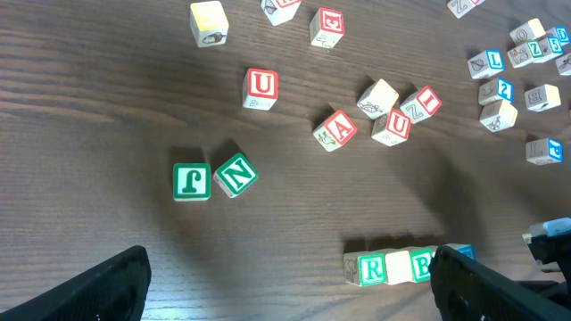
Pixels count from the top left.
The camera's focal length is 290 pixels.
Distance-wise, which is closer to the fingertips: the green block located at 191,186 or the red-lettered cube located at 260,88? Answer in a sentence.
The closer one is the green block.
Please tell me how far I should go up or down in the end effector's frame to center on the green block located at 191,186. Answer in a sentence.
Shift 2.2 inches down.
